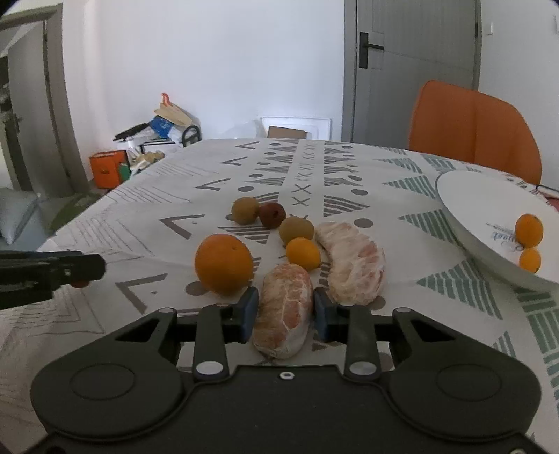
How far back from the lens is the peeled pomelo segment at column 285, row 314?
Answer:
12.2 cm, roughly.
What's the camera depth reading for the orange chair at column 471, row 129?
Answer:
The orange chair at column 471, row 129 sits about 59.0 cm away.
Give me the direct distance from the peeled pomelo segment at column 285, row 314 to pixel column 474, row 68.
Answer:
It's about 188.3 cm.
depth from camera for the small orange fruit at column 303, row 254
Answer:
About 19.2 cm.
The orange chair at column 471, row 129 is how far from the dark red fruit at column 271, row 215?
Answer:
72.2 cm or so.
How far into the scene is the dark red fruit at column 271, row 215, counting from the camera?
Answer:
The camera is 23.9 cm from the dark red fruit at column 271, row 215.
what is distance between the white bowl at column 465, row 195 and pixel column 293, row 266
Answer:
Around 24.3 cm, point to point.
